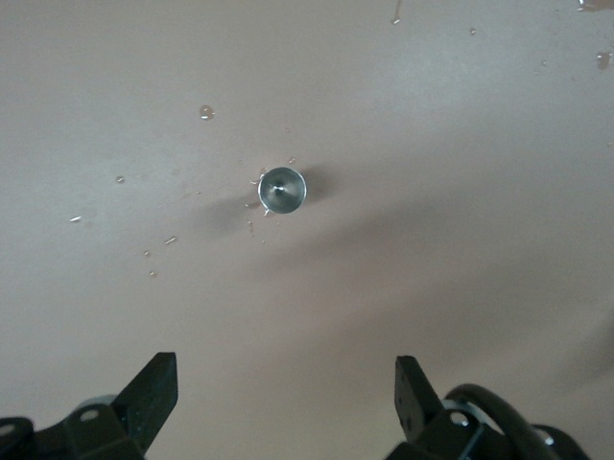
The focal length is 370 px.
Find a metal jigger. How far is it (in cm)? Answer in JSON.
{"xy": [282, 187], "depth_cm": 37.9}
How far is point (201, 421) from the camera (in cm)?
52.0
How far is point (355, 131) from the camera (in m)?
0.492
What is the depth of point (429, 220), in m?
0.529
